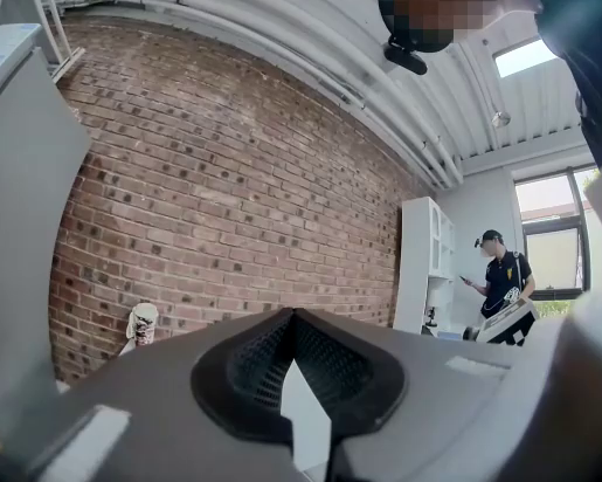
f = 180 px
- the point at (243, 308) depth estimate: 76.8 centimeters.
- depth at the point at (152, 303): 56.3 centimeters.
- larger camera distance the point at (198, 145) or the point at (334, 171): The point at (334, 171).
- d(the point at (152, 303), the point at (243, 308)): 38.9 centimeters.
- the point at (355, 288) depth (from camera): 116.9 centimeters.
